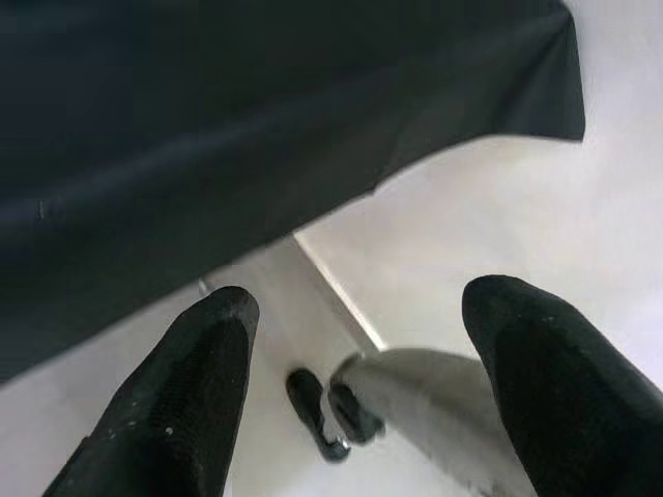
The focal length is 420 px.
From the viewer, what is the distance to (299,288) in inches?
33.77

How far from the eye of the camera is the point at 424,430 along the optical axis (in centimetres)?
32.5

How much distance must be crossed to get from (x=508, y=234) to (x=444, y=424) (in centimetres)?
25.2

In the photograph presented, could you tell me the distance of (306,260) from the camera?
0.864 meters

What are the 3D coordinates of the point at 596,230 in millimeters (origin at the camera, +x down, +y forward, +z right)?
(-17, 404, 251)

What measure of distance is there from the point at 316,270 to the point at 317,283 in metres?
0.026

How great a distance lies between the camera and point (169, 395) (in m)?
0.063

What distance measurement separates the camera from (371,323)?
84.4 centimetres

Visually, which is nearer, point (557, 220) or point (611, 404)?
point (611, 404)

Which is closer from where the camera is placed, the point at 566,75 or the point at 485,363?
the point at 485,363

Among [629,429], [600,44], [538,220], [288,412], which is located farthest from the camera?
[288,412]

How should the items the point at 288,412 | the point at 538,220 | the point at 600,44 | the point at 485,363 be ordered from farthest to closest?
the point at 288,412, the point at 538,220, the point at 600,44, the point at 485,363

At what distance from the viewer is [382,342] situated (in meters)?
0.840

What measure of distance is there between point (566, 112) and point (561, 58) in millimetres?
45

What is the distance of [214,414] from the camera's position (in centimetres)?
6.9

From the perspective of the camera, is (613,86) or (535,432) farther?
(613,86)

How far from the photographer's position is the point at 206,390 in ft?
0.222

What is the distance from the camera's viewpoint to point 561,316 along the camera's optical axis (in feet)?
0.245

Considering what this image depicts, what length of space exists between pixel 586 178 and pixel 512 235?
106 millimetres

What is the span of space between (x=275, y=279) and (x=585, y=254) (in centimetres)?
57.5

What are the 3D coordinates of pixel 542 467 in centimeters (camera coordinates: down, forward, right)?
(3.7, 7.0, 3.4)

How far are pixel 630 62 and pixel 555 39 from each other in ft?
0.192

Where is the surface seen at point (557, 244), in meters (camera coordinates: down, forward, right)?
(-0.003, 0.438, 0.232)
